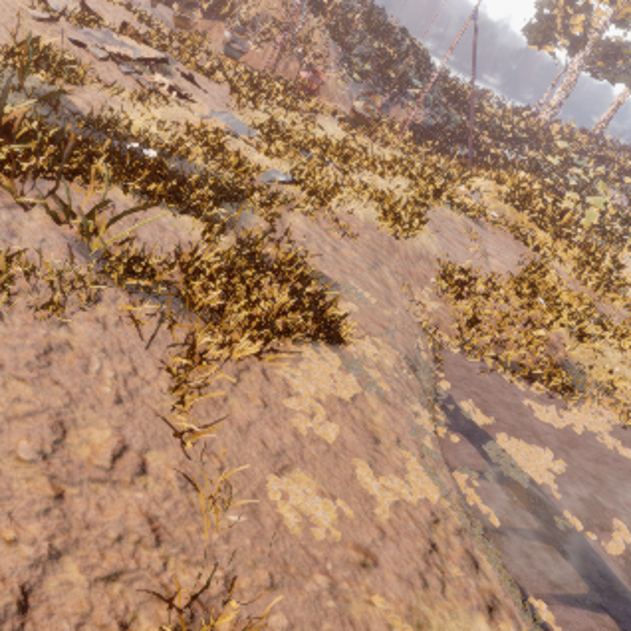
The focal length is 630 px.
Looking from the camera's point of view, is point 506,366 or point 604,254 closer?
point 506,366

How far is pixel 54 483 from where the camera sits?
4694 millimetres

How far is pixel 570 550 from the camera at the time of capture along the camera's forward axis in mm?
8845

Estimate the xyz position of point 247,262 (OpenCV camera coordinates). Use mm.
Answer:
(-988, -708, 8714)

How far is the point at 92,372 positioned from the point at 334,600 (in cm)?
305

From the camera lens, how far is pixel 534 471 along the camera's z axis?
33.4 feet

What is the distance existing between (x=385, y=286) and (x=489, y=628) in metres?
6.98

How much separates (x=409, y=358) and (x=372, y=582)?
506cm

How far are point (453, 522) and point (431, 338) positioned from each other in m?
5.11

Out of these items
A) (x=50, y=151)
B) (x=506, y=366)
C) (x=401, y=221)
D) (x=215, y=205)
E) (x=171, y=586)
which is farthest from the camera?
(x=401, y=221)

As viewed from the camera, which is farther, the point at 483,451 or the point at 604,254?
the point at 604,254

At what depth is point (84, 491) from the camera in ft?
15.7

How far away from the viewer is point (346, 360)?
29.1 feet

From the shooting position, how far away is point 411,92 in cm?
3430

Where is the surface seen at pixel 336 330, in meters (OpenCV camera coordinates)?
(0.22, 0.22, 8.90)

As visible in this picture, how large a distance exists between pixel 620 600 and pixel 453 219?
1217cm

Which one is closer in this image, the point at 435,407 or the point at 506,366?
the point at 435,407

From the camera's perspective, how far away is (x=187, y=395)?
6.25 m

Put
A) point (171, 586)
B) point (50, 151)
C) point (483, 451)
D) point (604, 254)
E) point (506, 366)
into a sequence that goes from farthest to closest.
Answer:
point (604, 254)
point (506, 366)
point (483, 451)
point (50, 151)
point (171, 586)

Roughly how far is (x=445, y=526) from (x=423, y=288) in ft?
25.2

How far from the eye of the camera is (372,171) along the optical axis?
17919mm

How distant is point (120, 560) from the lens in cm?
446

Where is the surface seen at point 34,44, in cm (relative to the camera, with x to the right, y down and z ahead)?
(-612, -587, 1322)
